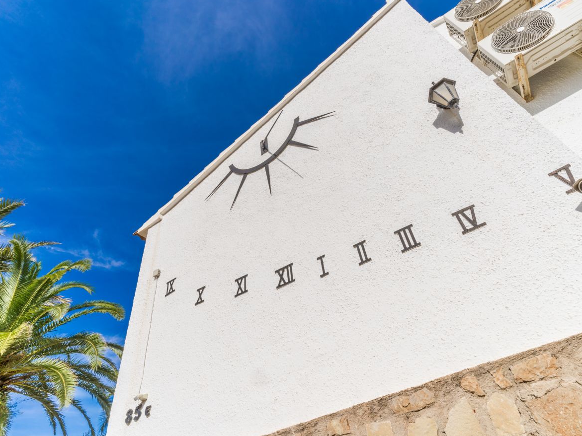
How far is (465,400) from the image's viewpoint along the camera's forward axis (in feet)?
7.26

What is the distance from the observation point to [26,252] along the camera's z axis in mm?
6747

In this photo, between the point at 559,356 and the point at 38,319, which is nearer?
the point at 559,356

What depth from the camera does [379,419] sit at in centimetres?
247

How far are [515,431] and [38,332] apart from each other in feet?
24.4

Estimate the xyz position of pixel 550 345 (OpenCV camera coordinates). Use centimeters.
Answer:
(161, 79, 207)

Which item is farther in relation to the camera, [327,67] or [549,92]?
[327,67]

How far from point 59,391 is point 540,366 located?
247 inches

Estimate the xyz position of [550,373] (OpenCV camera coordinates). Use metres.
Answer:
(1.57, 0.94, 2.02)

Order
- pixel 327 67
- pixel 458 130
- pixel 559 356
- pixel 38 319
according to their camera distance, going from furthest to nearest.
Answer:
pixel 38 319 → pixel 327 67 → pixel 458 130 → pixel 559 356

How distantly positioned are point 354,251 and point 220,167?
3.45 meters

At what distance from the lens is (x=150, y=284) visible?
17.6 ft

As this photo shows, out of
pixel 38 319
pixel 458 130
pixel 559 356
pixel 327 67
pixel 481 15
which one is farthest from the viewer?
pixel 38 319

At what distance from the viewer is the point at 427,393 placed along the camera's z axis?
2348 millimetres

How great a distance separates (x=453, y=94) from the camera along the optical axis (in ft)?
10.4

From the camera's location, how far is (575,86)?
325cm

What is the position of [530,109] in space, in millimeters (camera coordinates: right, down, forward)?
(2449, -1113, 3411)

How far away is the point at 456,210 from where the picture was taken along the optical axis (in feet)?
9.30

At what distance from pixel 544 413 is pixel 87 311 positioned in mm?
7714

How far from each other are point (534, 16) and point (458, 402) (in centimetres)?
378

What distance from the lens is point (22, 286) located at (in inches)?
256

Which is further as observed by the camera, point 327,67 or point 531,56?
point 327,67

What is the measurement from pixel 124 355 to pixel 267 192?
3.14 m
